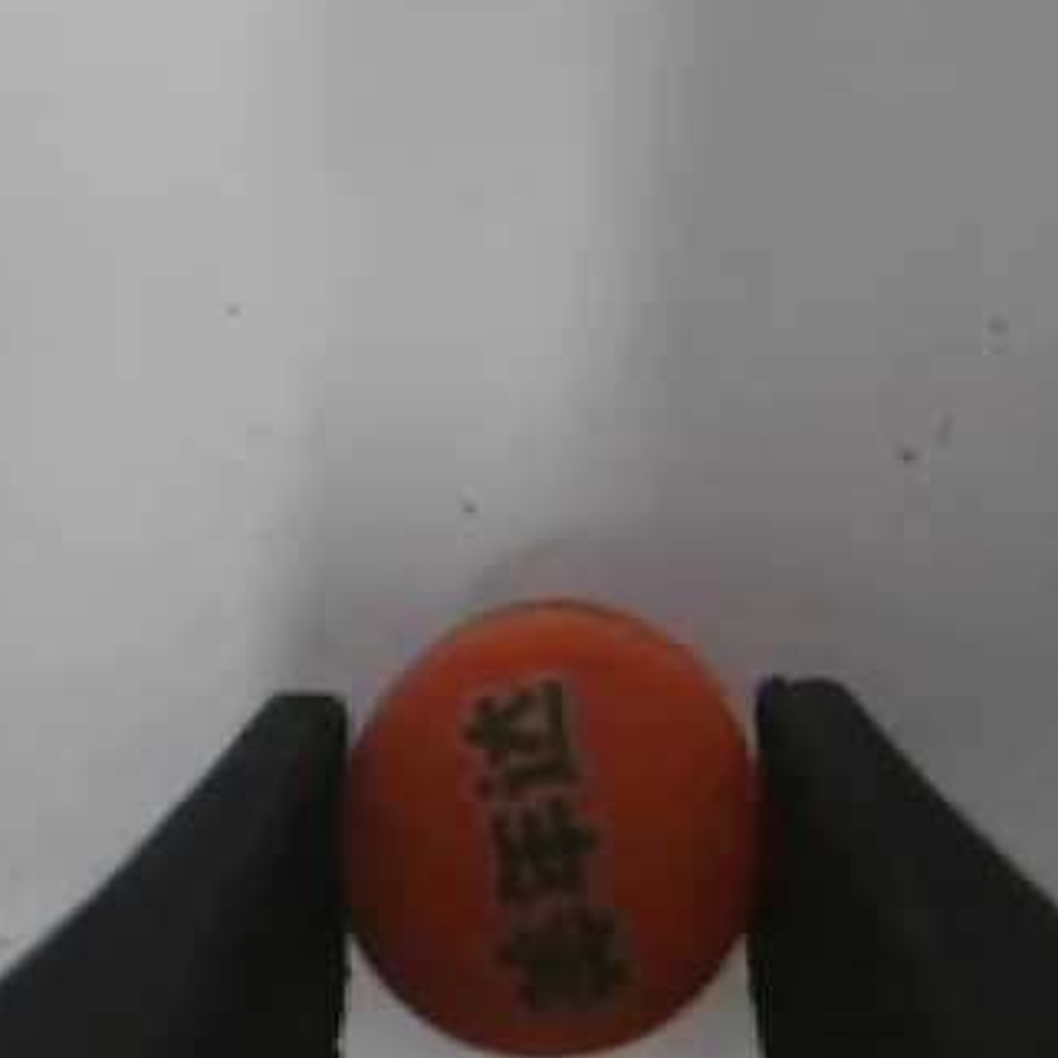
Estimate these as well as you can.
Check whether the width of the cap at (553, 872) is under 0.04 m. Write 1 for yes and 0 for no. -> 1
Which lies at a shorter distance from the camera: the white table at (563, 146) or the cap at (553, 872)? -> The cap
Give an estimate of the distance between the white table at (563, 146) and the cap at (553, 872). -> Around 0.055 m
